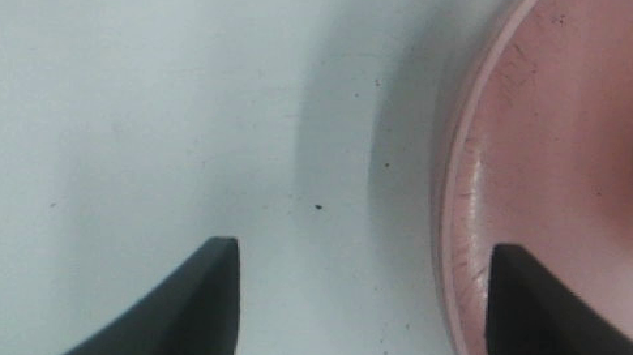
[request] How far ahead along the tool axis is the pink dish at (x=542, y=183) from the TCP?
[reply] 8.0 cm.
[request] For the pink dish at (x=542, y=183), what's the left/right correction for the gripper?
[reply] 5.4 cm to the right.
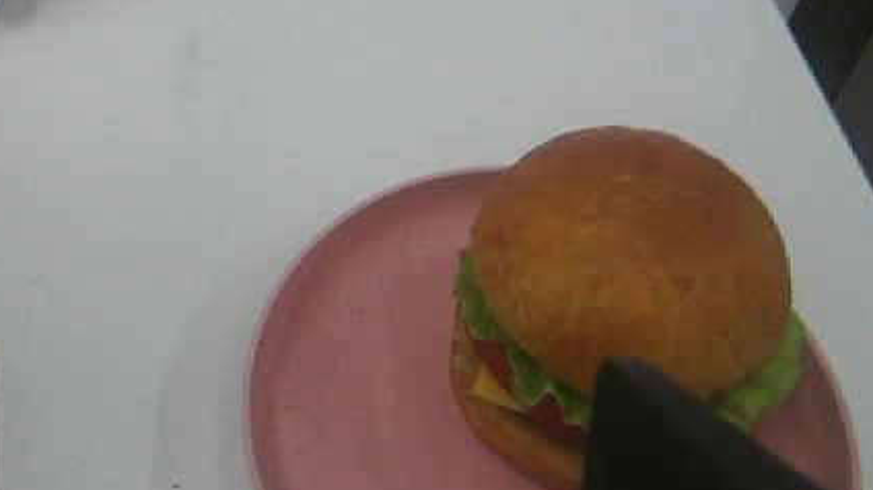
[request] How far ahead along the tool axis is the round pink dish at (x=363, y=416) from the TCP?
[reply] 21.4 cm.
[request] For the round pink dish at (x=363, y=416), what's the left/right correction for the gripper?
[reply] 2.7 cm to the right.
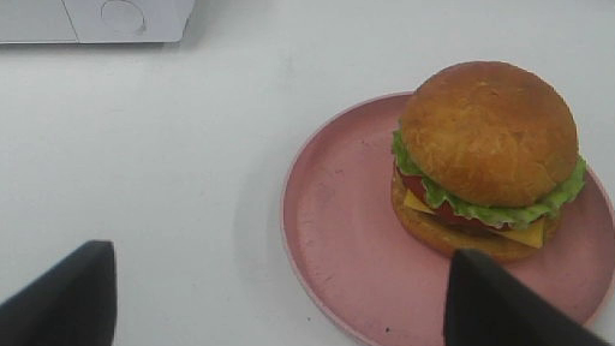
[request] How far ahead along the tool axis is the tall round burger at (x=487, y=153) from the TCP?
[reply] 19.7 cm.
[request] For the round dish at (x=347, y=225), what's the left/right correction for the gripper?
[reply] 4.6 cm to the right.
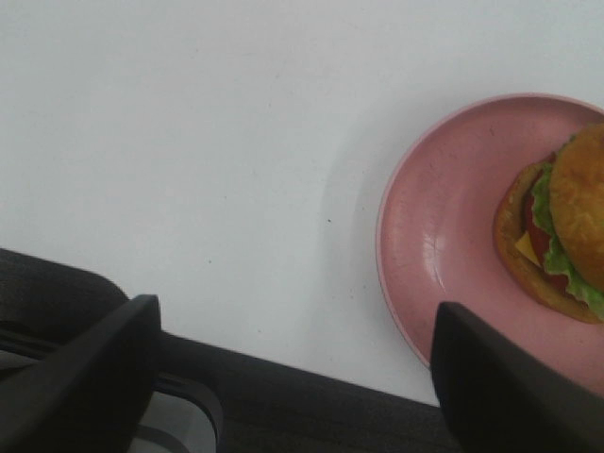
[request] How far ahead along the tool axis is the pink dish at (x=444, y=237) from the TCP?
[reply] 17.4 cm.
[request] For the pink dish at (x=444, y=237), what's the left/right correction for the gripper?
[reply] 9.4 cm to the right.
